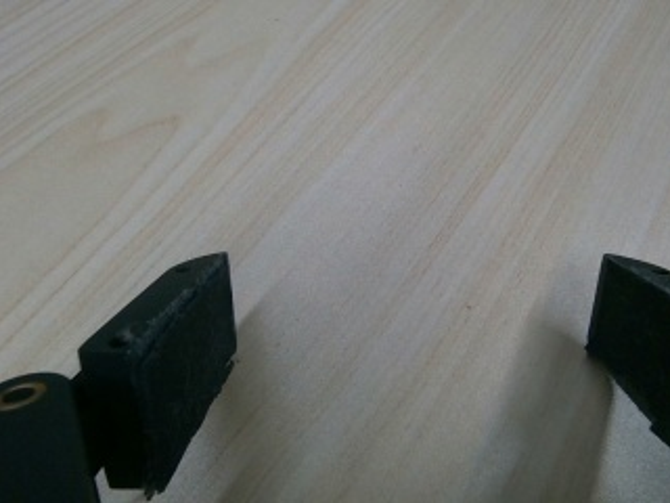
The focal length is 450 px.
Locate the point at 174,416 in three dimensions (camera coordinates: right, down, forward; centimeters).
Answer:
(-2.4, 2.5, 7.0)

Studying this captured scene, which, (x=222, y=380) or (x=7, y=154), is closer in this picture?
(x=222, y=380)

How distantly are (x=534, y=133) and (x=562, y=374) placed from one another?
7.1 cm

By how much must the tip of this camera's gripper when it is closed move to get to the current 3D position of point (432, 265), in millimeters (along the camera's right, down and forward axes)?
(5, -3, 1)

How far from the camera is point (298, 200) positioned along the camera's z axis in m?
0.124

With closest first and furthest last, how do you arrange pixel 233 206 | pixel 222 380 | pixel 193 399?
pixel 193 399 < pixel 222 380 < pixel 233 206

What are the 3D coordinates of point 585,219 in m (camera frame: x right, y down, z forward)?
(0.067, -0.009, 0.115)

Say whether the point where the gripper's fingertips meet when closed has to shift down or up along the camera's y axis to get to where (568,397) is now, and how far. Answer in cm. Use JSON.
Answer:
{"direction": "down", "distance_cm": 2.5}

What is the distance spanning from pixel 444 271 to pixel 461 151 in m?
0.039

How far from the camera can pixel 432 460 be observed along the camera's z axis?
0.301ft

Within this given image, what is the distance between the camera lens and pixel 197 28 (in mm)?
160

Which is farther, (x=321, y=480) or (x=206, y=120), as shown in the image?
(x=206, y=120)

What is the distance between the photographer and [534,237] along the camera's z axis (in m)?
0.114

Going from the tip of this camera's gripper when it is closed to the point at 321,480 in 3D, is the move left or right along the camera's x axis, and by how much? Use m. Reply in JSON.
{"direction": "left", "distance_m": 0.022}

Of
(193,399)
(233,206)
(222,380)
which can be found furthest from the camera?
(233,206)

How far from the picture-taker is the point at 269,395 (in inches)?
3.94

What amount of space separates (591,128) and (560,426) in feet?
0.287

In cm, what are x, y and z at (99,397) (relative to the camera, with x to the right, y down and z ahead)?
(-3.1, 1.9, 6.2)

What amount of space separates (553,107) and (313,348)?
0.103 meters

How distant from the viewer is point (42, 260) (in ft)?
0.392

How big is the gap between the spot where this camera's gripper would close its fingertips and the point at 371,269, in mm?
11

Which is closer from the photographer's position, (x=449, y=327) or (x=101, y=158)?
(x=449, y=327)

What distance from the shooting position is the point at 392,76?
144 mm

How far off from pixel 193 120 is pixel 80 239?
0.153 feet

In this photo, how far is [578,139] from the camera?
0.419ft

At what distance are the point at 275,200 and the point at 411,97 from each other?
0.054m

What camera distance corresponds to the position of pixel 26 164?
5.31 inches
